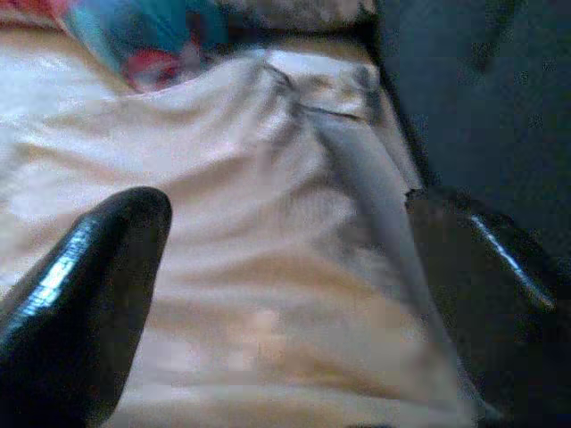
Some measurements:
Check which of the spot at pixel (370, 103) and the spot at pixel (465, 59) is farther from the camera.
The spot at pixel (370, 103).
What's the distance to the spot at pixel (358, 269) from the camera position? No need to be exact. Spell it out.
Ten inches.
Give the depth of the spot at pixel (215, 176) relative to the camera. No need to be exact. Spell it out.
Fourteen inches.
